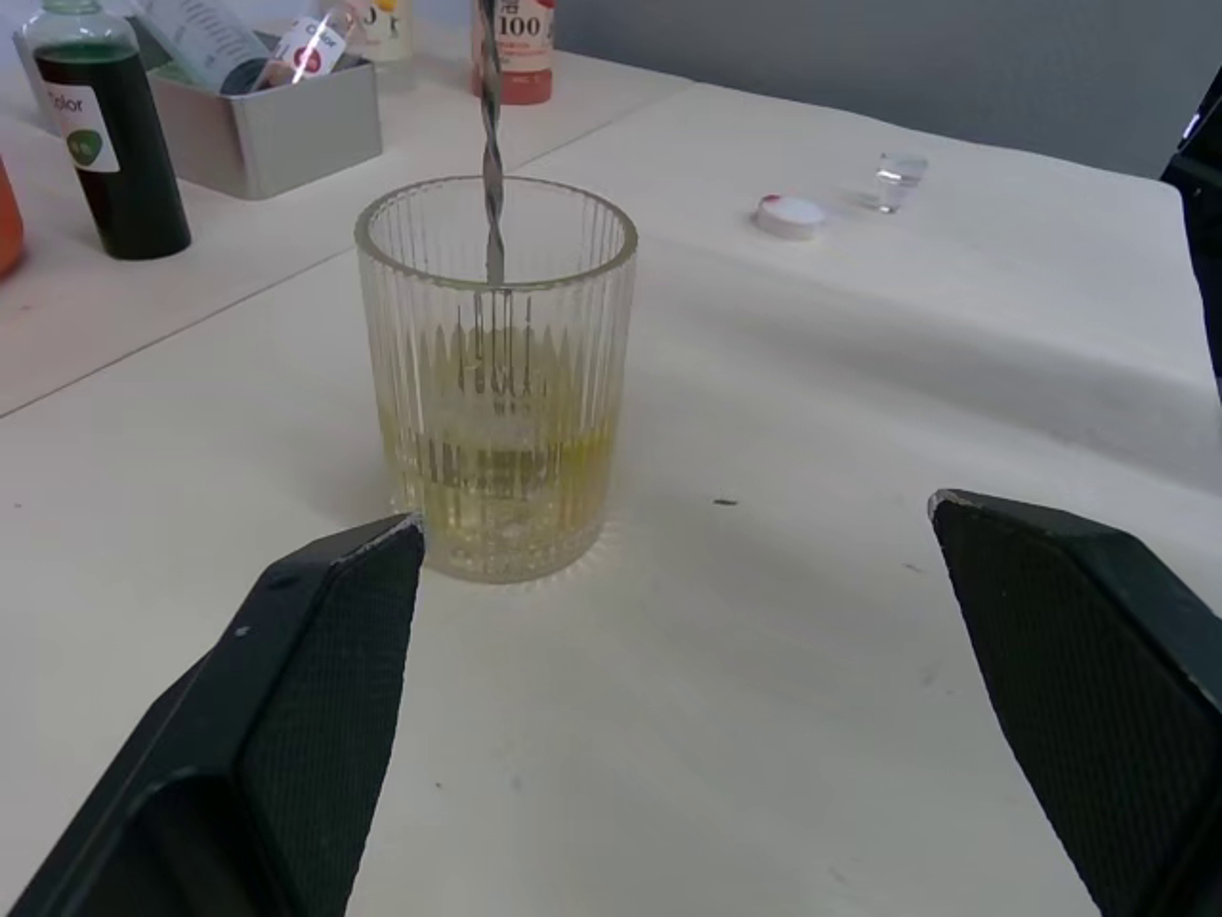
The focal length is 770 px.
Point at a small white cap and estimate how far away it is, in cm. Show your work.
Pixel: (787, 216)
Endpoints: (757, 207), (817, 227)
Span in pixels = sqrt((817 - 757)**2 + (227 - 207)**2) = 63 px
Real span ~ 3.6 cm
Depth = focal length * real span / span in pixels = 770 * 3.6 / 63 = 44.0 cm
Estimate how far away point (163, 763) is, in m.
0.06
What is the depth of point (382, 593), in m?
0.09
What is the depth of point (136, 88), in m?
0.31
